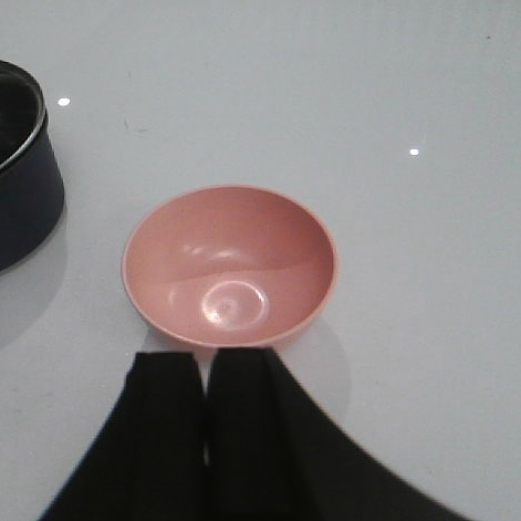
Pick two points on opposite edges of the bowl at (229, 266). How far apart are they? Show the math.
Real size: about 13.8 cm
Edges: (122, 266), (336, 266)
Size in pixels = 336 - 122 = 214 px
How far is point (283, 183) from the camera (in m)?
0.48
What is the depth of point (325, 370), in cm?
35.3
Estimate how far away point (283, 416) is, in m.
0.09
